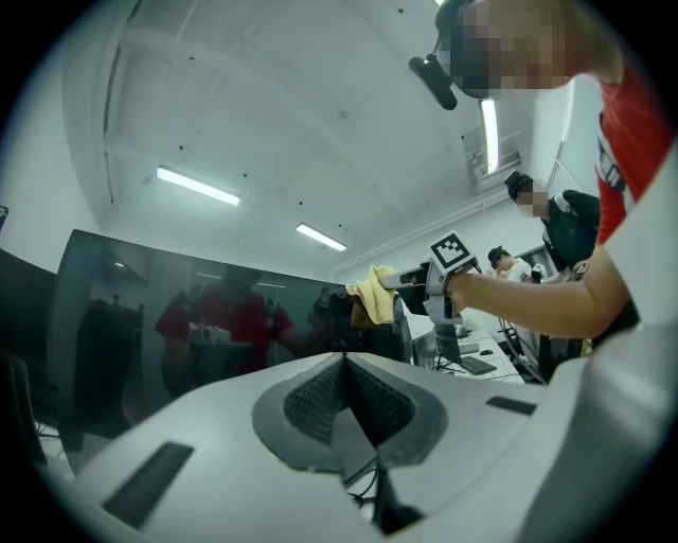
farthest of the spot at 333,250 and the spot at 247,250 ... The spot at 333,250
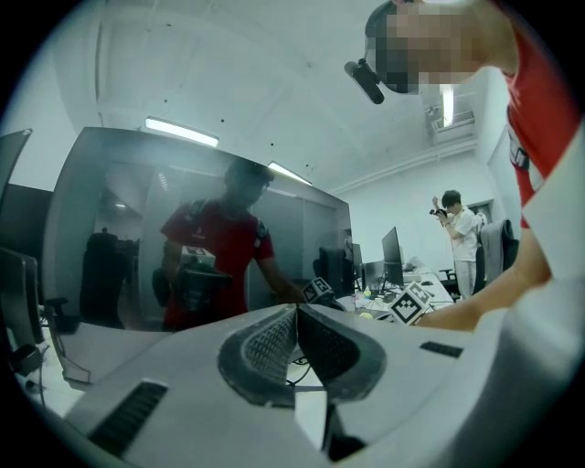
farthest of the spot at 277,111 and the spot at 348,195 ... The spot at 348,195
